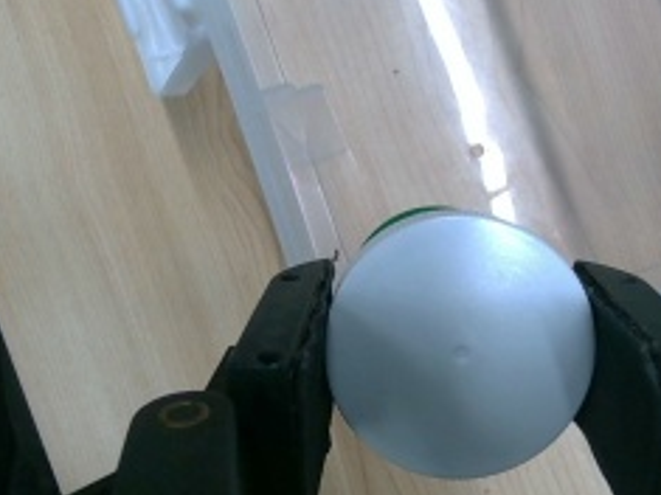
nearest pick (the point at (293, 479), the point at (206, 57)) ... point at (293, 479)
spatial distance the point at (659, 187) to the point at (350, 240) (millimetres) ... 136
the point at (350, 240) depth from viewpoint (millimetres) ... 265
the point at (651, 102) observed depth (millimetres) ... 251
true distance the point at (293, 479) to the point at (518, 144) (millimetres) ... 214
